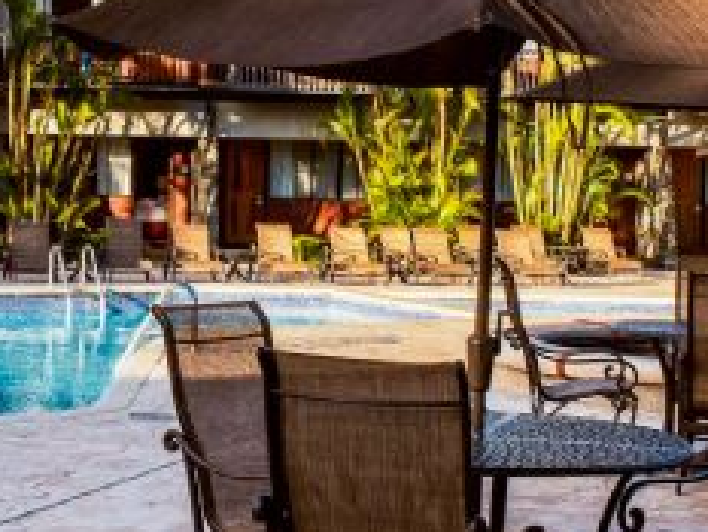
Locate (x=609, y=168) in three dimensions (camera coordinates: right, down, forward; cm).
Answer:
(375, -146, 2778)

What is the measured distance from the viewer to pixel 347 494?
4124mm

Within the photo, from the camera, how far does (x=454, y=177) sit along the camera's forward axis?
27.6 meters

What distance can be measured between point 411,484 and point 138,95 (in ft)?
87.0

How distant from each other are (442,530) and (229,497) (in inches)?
49.2

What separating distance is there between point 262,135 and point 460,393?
2718 cm

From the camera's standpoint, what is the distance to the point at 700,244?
33.5m

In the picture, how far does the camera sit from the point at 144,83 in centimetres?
2999

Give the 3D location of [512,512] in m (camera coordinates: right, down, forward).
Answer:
(0.63, 0.99, 7.56)

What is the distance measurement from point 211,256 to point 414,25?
64.7ft

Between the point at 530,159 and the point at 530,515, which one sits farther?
the point at 530,159

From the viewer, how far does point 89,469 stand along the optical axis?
8.22 meters

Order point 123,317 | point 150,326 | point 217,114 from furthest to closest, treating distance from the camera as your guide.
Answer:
point 217,114, point 123,317, point 150,326

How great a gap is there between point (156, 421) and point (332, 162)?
75.3 ft

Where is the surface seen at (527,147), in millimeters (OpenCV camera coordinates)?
(2579, -1791, 27981)

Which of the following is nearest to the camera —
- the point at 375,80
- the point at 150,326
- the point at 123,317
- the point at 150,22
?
the point at 150,22

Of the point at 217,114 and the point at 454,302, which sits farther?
the point at 217,114

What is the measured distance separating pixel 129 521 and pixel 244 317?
6.03 ft

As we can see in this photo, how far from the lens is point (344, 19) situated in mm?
4466

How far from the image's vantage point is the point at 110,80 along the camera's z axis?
28.2 metres

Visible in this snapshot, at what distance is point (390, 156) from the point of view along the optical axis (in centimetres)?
2725

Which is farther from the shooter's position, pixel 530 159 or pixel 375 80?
pixel 530 159

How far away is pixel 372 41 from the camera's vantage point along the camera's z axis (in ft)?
13.8
